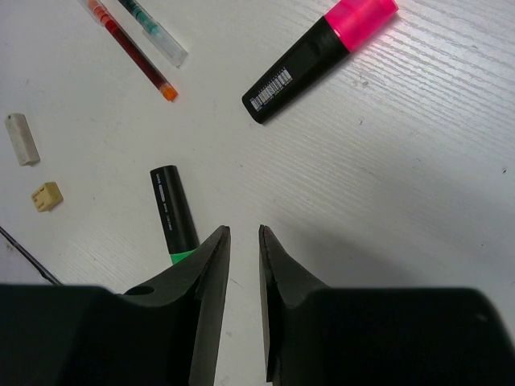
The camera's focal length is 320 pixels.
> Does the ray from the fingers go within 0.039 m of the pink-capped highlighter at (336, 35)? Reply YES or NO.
NO
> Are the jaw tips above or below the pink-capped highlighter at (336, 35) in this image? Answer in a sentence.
The jaw tips appear below the pink-capped highlighter at (336, 35) in the image.
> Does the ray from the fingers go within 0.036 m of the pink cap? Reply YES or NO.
NO
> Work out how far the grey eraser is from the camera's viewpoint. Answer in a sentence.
The camera is separated from the grey eraser by 0.338 m.
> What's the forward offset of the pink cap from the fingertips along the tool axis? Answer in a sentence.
The fingertips would draw even with the pink cap after a forward move of 0.106 m.
